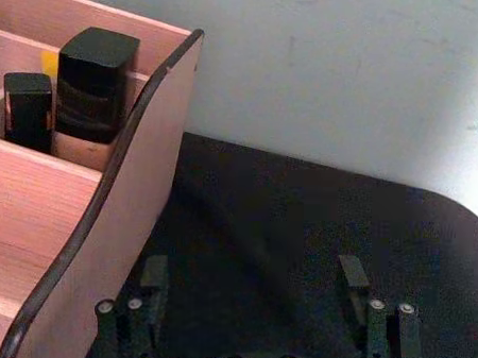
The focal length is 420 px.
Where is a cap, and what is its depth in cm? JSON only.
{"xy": [95, 58], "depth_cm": 17.4}
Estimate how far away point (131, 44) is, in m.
0.19
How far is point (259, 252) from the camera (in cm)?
30.6
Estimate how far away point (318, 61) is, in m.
0.37
